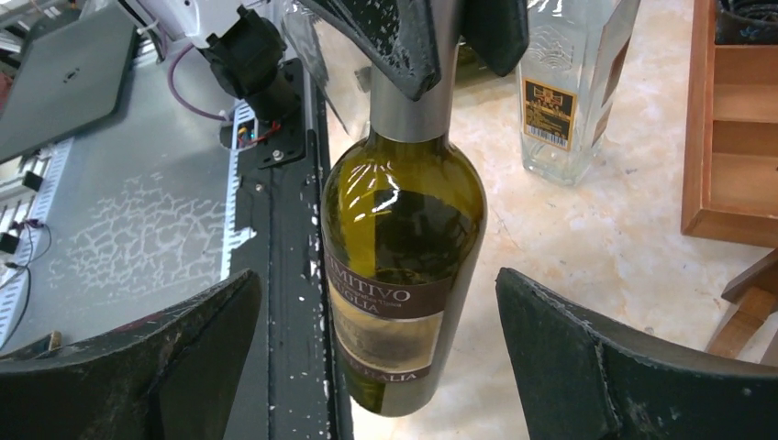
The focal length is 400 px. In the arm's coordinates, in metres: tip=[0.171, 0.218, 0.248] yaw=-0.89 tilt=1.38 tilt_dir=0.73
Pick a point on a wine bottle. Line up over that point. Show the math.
Wine bottle: pixel (404, 219)
Spot straight below the gripper: (378, 277)
Error right in the image ≈ 0.014 m
Error up in the image ≈ 0.014 m
Image right, in the arm's axes = (cos(yaw), sin(yaw)) = (cos(-0.89), sin(-0.89)) = (0.629, -0.777)
Image up, in the arm's axes = (-sin(yaw), cos(yaw)) = (0.777, 0.629)
Move = error right × image right + error up × image up = 0.014 × (0.629, -0.777) + 0.014 × (0.777, 0.629) = (0.020, -0.002) m
Target = tip + move = (0.171, 0.218) + (0.020, -0.002) = (0.191, 0.216) m
Distance to move = √(0.020² + (-0.002)²) = 0.02010 m
Already lined up (within 0.02 m)? 0.02010 ≥ 0.02, so no
